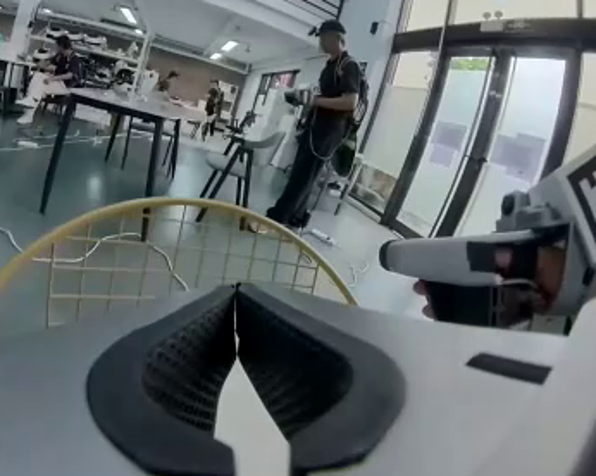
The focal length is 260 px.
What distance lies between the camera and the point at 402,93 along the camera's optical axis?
10.552ft

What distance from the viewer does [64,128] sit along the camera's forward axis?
2.921 ft

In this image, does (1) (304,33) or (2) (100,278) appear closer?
(2) (100,278)

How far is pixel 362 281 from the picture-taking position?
188.1 cm

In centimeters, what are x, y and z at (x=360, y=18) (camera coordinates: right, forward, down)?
(124.5, 331.0, -342.9)

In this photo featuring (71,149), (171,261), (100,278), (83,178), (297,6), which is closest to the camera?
(100,278)

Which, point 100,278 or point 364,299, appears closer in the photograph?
point 100,278

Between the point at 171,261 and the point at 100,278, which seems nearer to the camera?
the point at 100,278

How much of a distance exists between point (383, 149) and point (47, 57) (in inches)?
193.97

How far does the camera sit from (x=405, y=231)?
316.9cm

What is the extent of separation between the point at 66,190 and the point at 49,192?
1.100 feet

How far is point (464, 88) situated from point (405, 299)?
2388 mm

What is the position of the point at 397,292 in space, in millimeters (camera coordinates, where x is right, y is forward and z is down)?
(705, 1931, 400)

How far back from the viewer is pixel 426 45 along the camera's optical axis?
275.7 cm

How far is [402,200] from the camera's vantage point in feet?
10.698

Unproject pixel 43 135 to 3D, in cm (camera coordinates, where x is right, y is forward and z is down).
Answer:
(-253.4, 167.5, -88.6)

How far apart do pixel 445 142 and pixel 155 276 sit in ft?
10.260

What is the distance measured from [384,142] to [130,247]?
3.443 m

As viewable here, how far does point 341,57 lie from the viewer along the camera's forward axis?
1.623 metres

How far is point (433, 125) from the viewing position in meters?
2.869

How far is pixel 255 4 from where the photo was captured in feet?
9.060

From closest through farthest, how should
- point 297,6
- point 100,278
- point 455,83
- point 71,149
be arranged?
point 100,278, point 71,149, point 455,83, point 297,6

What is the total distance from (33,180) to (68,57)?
2.143 metres
